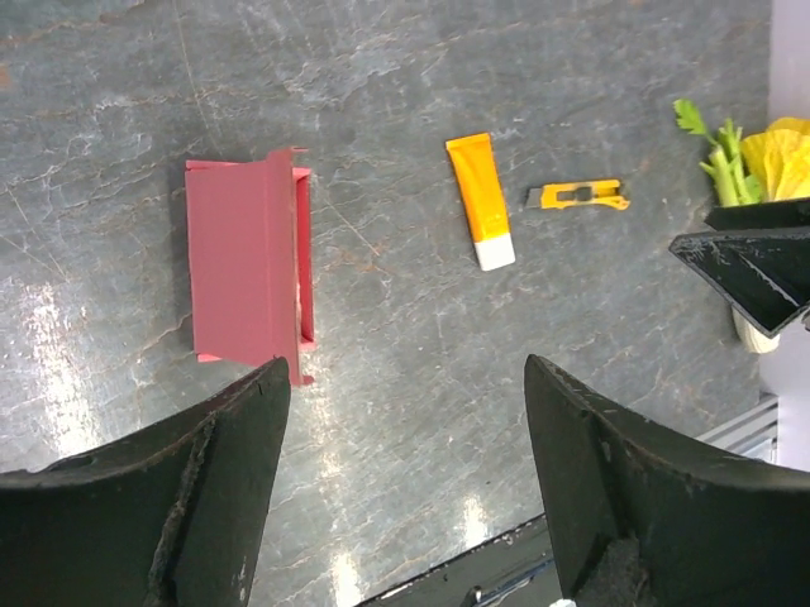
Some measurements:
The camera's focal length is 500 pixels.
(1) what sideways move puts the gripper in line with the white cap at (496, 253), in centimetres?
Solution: right: 8 cm
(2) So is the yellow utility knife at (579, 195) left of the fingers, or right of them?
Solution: right
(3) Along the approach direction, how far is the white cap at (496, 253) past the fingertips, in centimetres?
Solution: 24 cm
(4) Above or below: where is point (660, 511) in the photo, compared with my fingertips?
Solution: below
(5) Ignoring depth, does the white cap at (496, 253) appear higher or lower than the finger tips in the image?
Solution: higher
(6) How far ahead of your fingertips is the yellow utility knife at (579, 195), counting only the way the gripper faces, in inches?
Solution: 13 in
